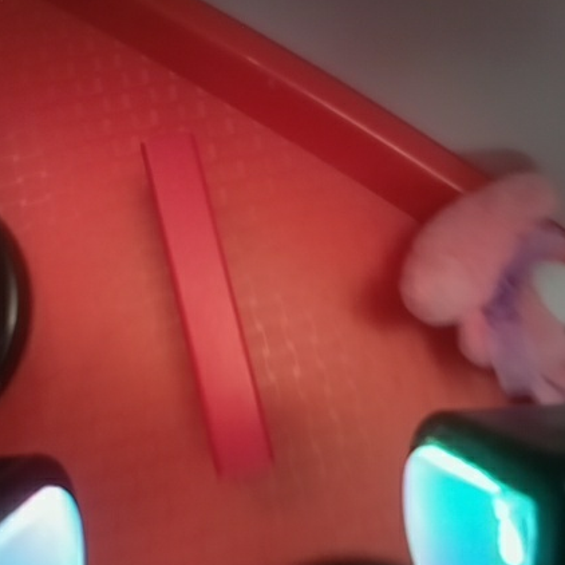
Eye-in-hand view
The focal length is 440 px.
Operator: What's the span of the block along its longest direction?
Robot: 8.8 centimetres
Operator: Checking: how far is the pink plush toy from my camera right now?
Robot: 12.5 centimetres
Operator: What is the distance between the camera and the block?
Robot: 11.1 centimetres
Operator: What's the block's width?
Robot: 1.3 centimetres
